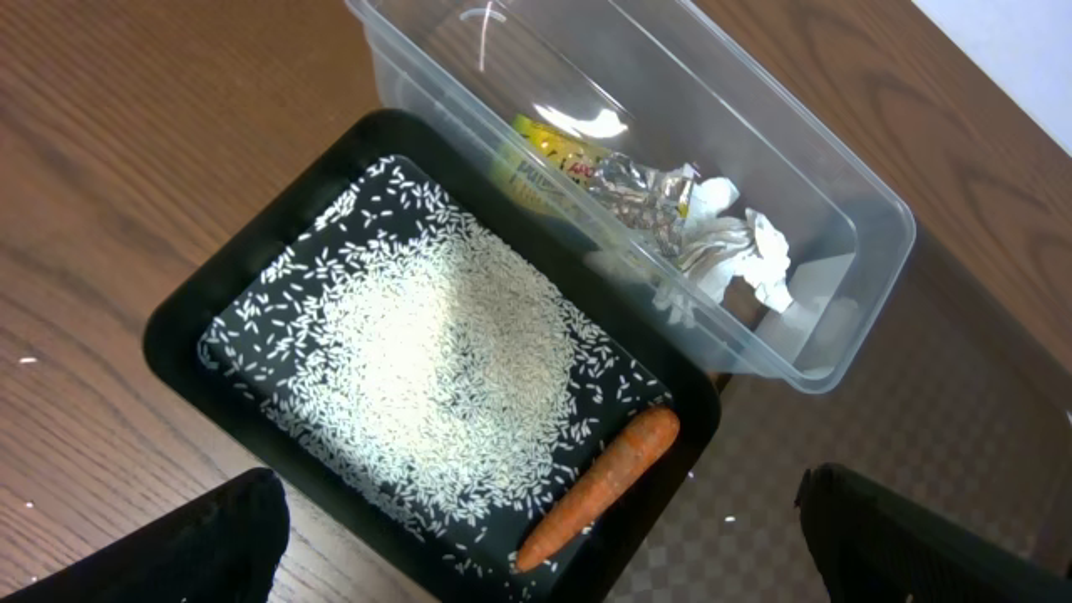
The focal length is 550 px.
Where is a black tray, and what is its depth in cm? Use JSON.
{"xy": [389, 133], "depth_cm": 32.1}
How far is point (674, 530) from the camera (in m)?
0.343
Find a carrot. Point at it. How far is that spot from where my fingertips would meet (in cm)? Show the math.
Where the fingertips would meet: at (534, 495), depth ≈ 9.5 cm
Carrot: at (642, 443), depth ≈ 32.1 cm
Forward = object depth - fingertip depth = 32.1 - 9.5 = 22.6 cm
Right of the fingertips ≈ 6.1 cm
Down from the fingertips ≈ 4.9 cm
Straight-line distance = √(forward² + right² + down²) = √(22.6² + 6.1² + 4.9²) = 23.9 cm
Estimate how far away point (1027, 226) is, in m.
0.469
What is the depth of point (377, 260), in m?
0.324
